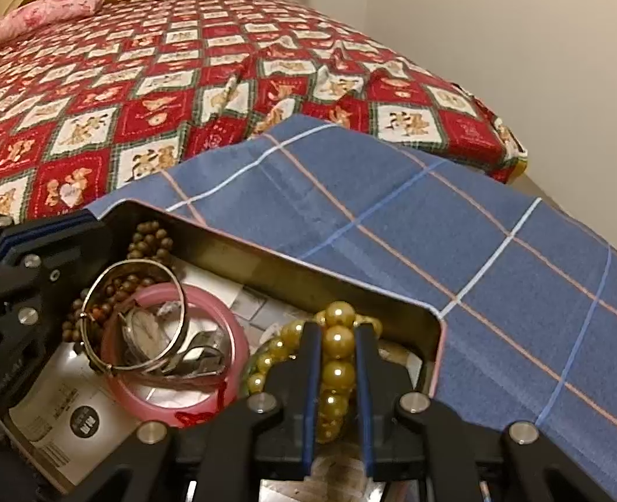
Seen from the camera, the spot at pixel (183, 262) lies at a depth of 221 millimeters.
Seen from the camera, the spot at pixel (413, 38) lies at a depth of 1611 millimeters.
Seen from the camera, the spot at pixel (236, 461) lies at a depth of 55 millimeters.
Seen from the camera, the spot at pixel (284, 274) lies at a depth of 185 millimeters.
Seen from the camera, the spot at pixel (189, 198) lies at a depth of 261 millimeters.
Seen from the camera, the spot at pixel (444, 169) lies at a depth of 296 millimeters.
